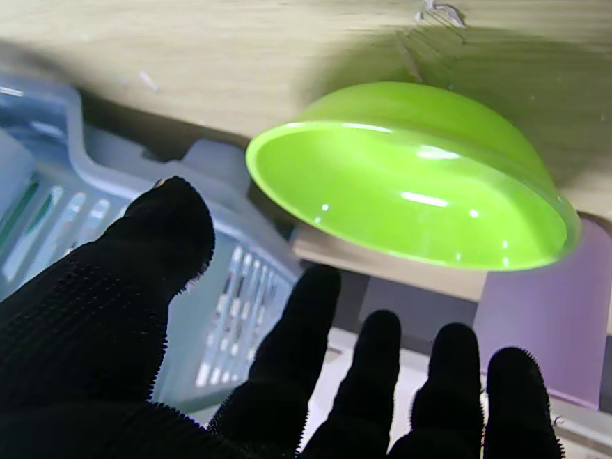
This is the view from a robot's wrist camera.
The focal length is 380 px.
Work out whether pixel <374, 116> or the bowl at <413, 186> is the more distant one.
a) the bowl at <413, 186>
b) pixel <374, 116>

a

